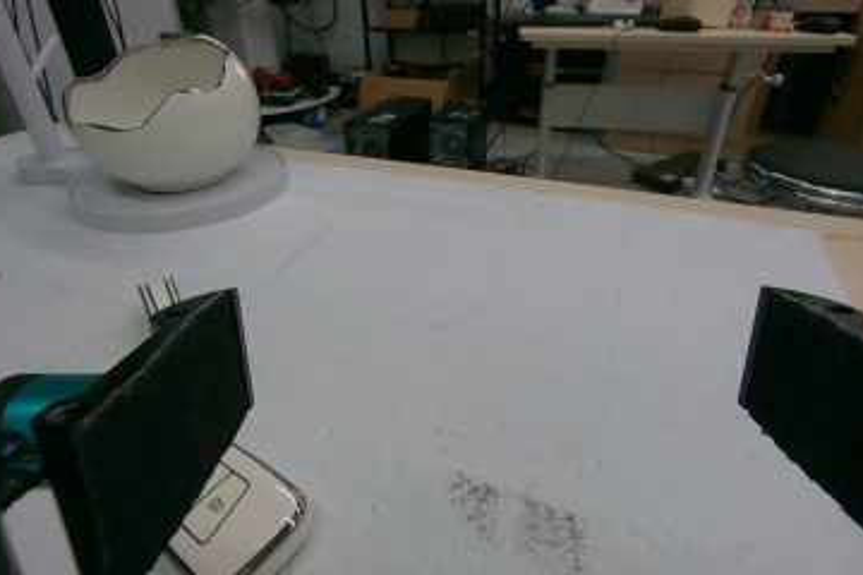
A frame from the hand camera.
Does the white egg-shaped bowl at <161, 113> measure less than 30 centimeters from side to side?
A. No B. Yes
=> B
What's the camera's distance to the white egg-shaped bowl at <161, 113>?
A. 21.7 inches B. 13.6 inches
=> B
